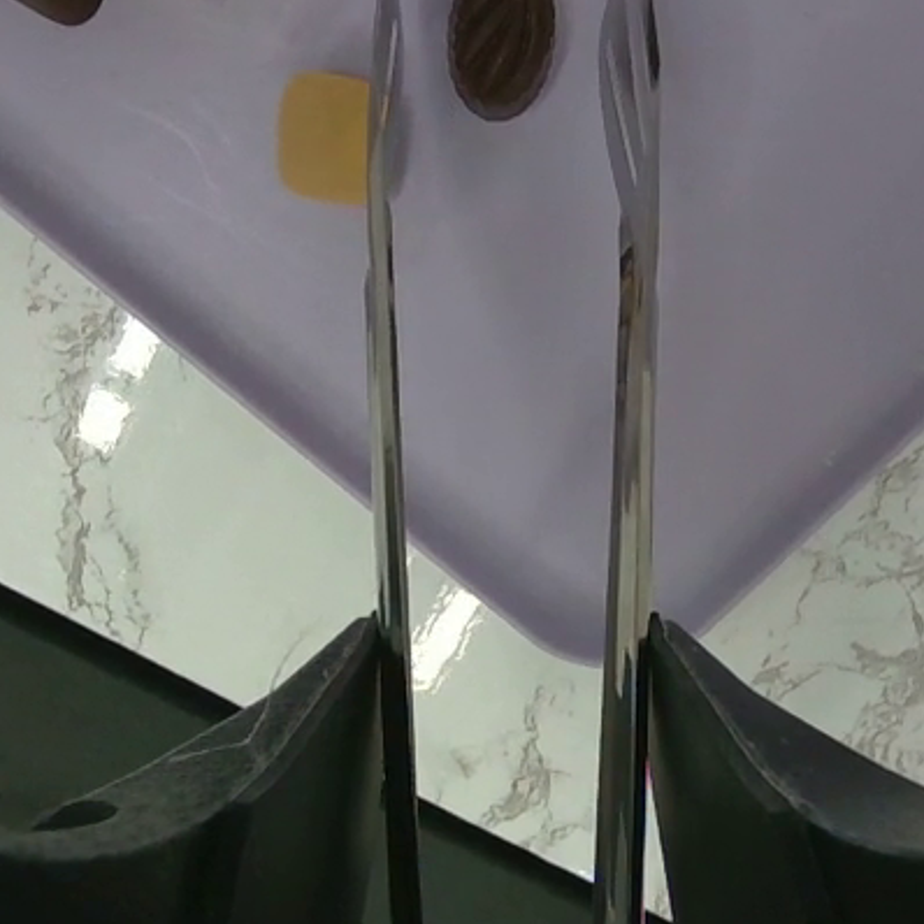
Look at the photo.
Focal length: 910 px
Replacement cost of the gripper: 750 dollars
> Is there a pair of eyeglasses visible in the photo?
No, there is no pair of eyeglasses visible in the photo.
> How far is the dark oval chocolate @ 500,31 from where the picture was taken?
0.198 m
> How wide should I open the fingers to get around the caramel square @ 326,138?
0.020 m
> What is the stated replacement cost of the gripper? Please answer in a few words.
750 dollars
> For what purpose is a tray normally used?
Holding or carrying items
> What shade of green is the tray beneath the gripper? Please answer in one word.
Purple
